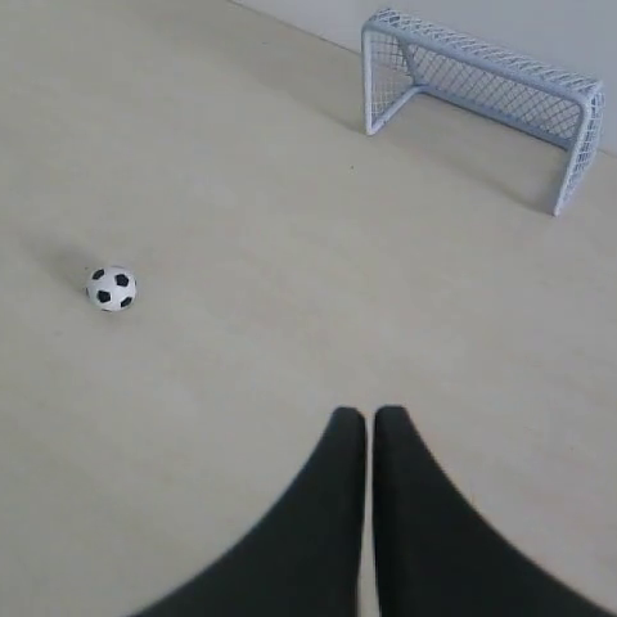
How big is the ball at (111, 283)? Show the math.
Physical size ≈ 3.4 cm
Edges: (111, 266), (111, 311)
Size in pixels = 311 - 266 = 45 px
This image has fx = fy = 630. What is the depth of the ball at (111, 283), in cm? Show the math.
Depth = focal length × physical size / size in pixels = 630 × 3.4 / 45 = 47.6 cm
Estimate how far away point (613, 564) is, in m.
0.386
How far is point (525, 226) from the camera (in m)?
0.548
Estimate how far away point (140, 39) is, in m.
0.721
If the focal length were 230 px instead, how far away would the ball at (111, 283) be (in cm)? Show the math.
Depth = focal length × physical size / size in pixels = 230 × 3.4 / 45 = 17.4 cm
